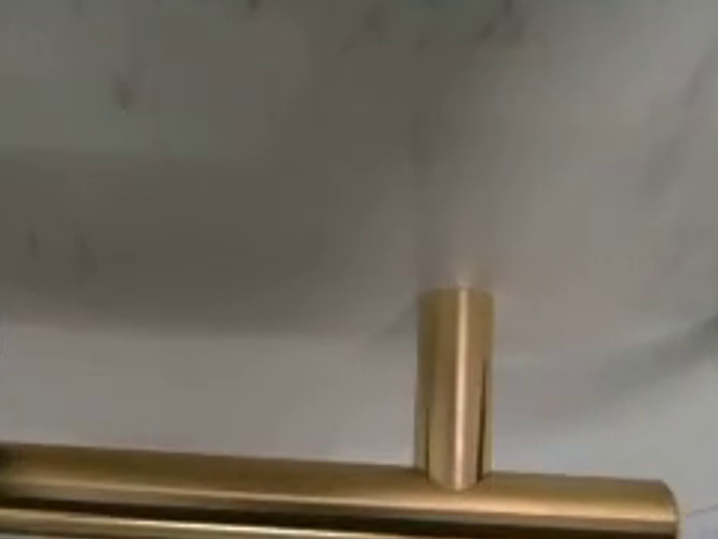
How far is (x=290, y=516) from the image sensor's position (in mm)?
134

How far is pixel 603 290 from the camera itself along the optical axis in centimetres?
15.2

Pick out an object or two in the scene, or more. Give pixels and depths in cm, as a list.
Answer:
- handle [242,495]: 13.4 cm

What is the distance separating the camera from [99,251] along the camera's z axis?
150 mm

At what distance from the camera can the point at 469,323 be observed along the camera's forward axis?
15.0 centimetres

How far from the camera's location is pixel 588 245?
0.449 feet

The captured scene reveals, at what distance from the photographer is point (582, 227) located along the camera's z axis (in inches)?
5.12

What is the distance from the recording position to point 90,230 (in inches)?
5.65
